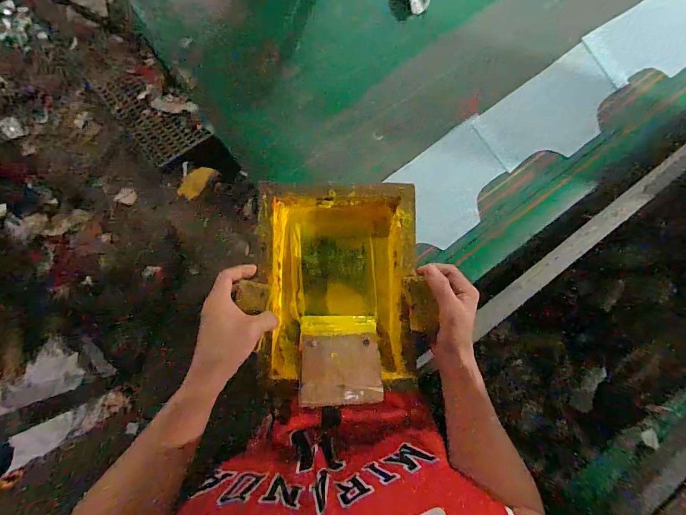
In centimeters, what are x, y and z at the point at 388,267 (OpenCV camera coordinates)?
(6.4, 1.4, 51.3)

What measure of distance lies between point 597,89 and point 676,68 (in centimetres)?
16.1

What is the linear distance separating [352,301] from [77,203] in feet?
4.175

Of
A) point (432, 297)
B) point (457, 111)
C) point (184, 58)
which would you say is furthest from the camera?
point (457, 111)

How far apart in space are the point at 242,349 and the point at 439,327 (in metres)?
0.243

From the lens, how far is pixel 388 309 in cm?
50.7

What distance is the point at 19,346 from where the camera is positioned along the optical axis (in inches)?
40.97

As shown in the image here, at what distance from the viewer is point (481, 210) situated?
0.617 metres

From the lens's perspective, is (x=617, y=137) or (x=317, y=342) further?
(x=617, y=137)

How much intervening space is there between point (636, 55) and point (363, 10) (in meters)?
0.518

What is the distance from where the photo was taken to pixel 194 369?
410 millimetres

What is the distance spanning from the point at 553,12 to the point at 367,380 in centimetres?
74.4

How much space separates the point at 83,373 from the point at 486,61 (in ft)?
4.661

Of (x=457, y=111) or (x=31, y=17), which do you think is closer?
(x=457, y=111)

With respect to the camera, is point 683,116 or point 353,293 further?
point 683,116

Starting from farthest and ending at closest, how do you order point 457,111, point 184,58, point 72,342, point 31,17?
point 31,17 → point 72,342 → point 457,111 → point 184,58

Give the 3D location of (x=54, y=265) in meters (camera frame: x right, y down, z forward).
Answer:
(-0.937, 0.024, 1.181)

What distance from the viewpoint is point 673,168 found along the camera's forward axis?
0.660m

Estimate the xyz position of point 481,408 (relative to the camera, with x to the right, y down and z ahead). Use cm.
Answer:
(16.9, 18.4, 44.2)

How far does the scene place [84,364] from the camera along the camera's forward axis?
118.5 centimetres

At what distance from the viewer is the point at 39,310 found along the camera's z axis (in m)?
1.098

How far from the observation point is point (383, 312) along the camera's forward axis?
512 mm

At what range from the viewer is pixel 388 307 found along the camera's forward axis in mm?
509
